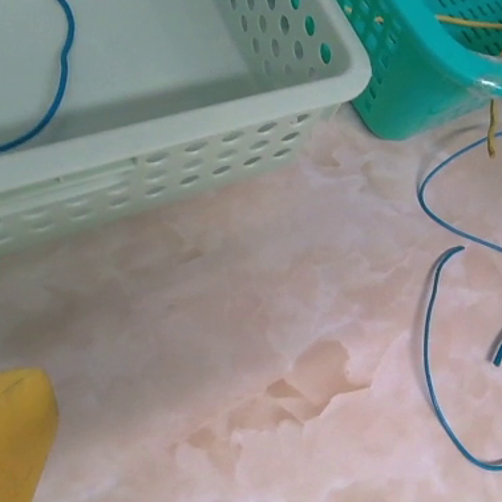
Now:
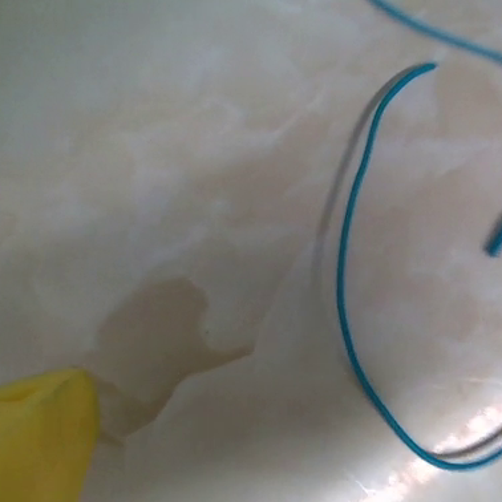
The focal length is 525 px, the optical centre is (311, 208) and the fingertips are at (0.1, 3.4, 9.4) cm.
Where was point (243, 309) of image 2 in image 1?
[366, 362]
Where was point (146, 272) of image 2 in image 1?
[320, 335]
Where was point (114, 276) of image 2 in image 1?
[305, 335]
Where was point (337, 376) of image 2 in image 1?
[415, 406]
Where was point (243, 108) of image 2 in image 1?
[370, 259]
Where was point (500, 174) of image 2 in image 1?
[497, 310]
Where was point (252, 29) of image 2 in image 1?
[375, 222]
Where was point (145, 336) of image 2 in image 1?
[317, 368]
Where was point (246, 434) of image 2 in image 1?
[365, 431]
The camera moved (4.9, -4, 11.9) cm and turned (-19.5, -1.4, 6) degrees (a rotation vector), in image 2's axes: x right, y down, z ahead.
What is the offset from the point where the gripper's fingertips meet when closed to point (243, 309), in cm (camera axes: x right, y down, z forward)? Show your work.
In image 1: (366, 362)
Lens distortion: small
Without the rotation = (366, 362) rotated by (19.5, 1.4, -6) degrees = (383, 173)
Disparity in x = 383 - 243 = 140 px
Pixels from centre = 383 - 311 = 72 px
Depth = (focal length × move right - pixels from centre × move ahead) / disparity = (525 × 4.9 - 72 × 11.9) / 140 = (2572.5 - 856.8) / 140 = 1715.7 / 140 = 12.3 cm
Right of the camera = (x - centre x) × depth / focal length = (243 - 311) × 12.3 / 525 = -1.6 cm
Down from the camera = (y - centre y) × depth / focal length = (309 - 208) × 12.3 / 525 = 2.4 cm
From the fingertips = (right, down, depth) - fingertips = (-1.6, 2.4, 12.3) - (0.1, 3.4, 9.4) = (-1.7, -1.0, 2.9) cm
Is that point where the fingertips would close? no
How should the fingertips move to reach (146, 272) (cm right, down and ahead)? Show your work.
In image 1: (320, 335)
Lens distortion: small
Without the rotation = (320, 335) rotated by (19.5, 1.4, -6) degrees = (336, 152)
Disparity in x = 336 - 146 = 190 px
Pixels from centre = 336 - 311 = 25 px
Depth = (focal length × move right - pixels from centre × move ahead) / disparity = (525 × 4.9 - 25 × 11.9) / 190 = (2572.5 - 297.5) / 190 = 2275 / 190 = 12.0 cm
Right of the camera = (x - centre x) × depth / focal length = (146 - 311) × 12.0 / 525 = -3.8 cm
Down from the camera = (y - centre y) × depth / focal length = (272 - 208) × 12.0 / 525 = 1.5 cm
From the fingertips = (right, down, depth) - fingertips = (-3.8, 1.5, 12.0) - (0.1, 3.4, 9.4) = (-3.9, -1.9, 2.6) cm
Is that point where the fingertips would close? no
